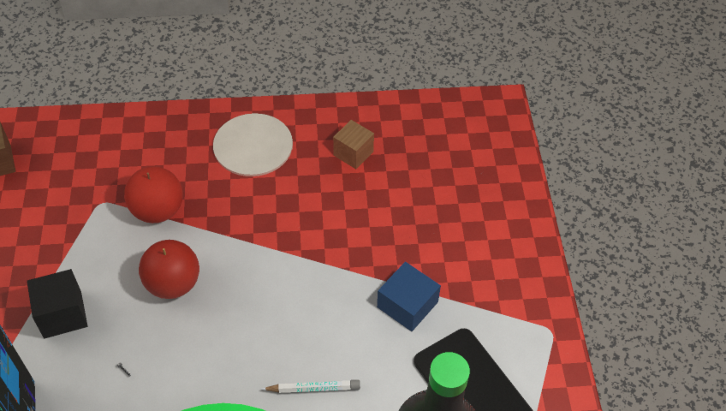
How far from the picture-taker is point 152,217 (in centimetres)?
113.2

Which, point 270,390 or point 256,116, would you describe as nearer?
point 270,390

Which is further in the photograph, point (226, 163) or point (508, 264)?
point (226, 163)

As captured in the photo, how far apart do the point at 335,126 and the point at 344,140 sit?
6.9 centimetres

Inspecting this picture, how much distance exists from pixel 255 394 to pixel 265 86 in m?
1.632

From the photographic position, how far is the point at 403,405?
824mm

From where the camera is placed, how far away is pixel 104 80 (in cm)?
257.4

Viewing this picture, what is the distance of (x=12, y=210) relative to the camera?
3.855 ft

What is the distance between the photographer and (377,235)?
1.161 m

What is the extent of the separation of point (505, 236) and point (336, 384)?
0.289 metres

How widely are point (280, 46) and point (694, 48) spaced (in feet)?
3.851

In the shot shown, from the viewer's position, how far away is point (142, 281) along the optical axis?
3.523 feet

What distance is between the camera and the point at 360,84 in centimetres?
258.0

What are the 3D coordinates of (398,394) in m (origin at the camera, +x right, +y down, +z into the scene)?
(0.039, 0.207, 1.038)

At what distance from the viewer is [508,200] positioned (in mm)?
1196

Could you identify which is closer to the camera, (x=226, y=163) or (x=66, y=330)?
(x=66, y=330)

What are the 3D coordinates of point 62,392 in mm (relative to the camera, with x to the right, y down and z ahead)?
(-329, 204, 1033)
